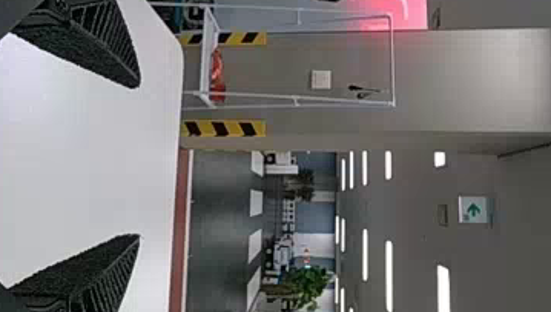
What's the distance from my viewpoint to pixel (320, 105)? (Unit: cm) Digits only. 206.5
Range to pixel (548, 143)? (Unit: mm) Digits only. 2228
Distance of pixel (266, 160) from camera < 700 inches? Yes
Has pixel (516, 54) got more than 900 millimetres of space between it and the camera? Yes
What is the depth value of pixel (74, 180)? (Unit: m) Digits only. 0.366
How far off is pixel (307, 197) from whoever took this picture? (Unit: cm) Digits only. 1079.8
